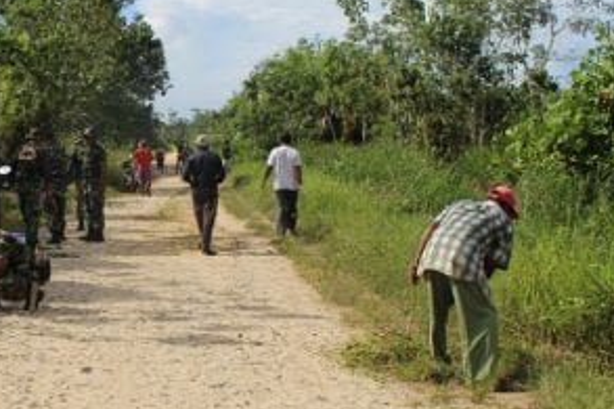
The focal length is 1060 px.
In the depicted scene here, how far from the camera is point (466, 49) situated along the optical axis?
20729 mm

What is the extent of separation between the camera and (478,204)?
24.4 feet

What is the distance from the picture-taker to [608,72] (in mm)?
15528

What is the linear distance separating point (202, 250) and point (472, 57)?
8.40 m

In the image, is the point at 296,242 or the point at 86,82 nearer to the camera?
the point at 296,242

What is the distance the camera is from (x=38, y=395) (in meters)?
6.69

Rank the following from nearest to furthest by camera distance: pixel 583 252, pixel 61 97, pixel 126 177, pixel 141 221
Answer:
1. pixel 583 252
2. pixel 141 221
3. pixel 61 97
4. pixel 126 177

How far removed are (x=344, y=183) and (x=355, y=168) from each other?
1385mm

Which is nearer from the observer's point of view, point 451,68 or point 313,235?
point 313,235

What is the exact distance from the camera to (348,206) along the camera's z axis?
55.6 ft

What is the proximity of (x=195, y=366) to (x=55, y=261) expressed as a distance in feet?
19.5

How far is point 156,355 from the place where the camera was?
7999mm

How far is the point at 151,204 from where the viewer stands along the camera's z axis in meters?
24.8

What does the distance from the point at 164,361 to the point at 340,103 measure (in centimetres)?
2333

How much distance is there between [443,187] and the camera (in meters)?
16.9

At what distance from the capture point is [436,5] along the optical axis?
68.2 feet

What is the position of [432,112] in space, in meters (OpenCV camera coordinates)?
(2.50, -1.87, 22.16)

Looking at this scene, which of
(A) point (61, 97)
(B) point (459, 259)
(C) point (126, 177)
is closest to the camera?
(B) point (459, 259)

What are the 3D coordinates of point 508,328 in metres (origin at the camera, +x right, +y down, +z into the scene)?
(1.55, 0.97, 8.67)

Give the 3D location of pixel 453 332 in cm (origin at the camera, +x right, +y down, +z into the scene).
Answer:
(115, 102, 877)

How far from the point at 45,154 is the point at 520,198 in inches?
243

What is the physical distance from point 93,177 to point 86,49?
11.5 metres

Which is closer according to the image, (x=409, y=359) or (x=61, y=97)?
(x=409, y=359)
